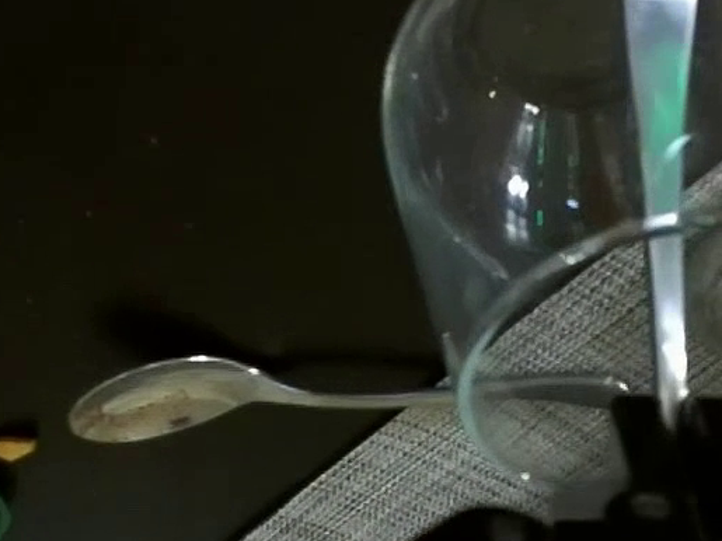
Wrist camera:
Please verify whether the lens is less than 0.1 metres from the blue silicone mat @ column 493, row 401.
No blue silicone mat visible
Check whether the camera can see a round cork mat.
No
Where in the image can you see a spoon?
column 174, row 397
